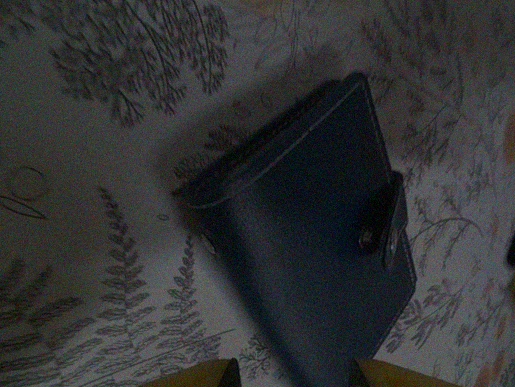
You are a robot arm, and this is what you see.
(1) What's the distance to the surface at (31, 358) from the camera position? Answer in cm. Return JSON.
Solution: {"estimate_cm": 9.7}
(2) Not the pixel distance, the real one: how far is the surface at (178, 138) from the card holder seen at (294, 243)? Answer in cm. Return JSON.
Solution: {"estimate_cm": 4.5}
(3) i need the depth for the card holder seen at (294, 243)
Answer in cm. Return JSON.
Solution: {"estimate_cm": 12.7}
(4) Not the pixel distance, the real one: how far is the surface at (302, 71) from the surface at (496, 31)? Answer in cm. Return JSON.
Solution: {"estimate_cm": 18.2}
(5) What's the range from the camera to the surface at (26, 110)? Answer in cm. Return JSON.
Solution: {"estimate_cm": 9.2}
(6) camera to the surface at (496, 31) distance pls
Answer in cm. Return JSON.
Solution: {"estimate_cm": 25.7}
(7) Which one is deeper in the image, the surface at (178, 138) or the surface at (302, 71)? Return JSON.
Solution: {"estimate": "surface at (302, 71)"}
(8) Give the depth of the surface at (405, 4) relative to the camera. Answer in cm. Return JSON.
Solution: {"estimate_cm": 18.4}
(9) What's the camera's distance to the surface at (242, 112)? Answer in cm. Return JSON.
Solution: {"estimate_cm": 13.1}
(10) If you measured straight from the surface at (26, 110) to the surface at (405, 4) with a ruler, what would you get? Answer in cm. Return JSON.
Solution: {"estimate_cm": 15.8}
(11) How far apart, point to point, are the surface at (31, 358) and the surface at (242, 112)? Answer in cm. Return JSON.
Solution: {"estimate_cm": 8.4}
